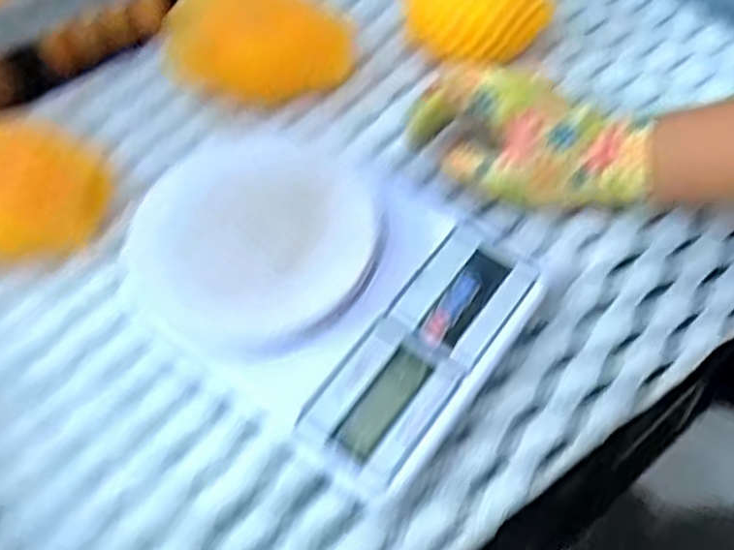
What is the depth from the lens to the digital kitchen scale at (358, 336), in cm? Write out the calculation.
Edges: (162, 176), (475, 396)
Physical size parallel to the image plane ~ 21.5 cm
Apparent size = sqrt((475 - 162)**2 + (396 - 176)**2) = 383 px
Focal length ~ 760 px
Distance from the camera = focal length * physical size / apparent size = 760 * 21.5 / 383 = 42.7 cm
